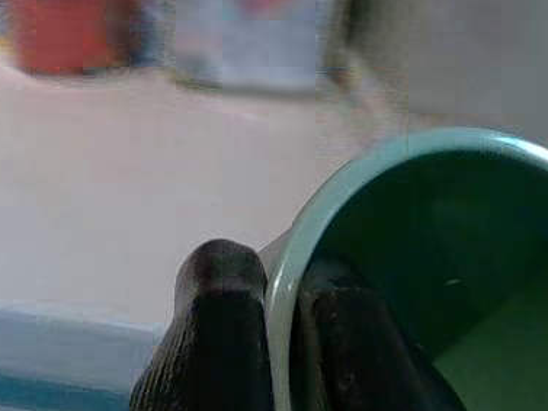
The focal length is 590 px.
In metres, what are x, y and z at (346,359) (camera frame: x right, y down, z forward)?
(0.008, 0.017, 0.067)

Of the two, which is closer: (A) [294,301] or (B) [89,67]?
(A) [294,301]

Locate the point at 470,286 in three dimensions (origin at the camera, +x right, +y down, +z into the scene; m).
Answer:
(0.043, 0.018, 0.133)

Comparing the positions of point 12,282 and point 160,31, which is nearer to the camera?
point 12,282

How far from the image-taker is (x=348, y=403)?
0.205 feet

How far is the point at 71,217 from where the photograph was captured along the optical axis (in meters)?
0.29

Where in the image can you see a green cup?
[483,315]

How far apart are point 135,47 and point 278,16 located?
0.13 metres

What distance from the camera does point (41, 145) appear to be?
372 mm

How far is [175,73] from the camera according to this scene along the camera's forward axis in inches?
20.10

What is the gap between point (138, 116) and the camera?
44.3 cm

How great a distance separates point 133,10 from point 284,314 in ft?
1.48

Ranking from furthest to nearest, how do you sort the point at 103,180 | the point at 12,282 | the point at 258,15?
the point at 258,15 → the point at 103,180 → the point at 12,282

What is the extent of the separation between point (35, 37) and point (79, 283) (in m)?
0.30

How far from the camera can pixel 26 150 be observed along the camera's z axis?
1.186 ft

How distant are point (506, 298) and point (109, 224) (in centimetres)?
20.5

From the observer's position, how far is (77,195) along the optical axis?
31.2cm

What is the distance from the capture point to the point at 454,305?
0.14 metres
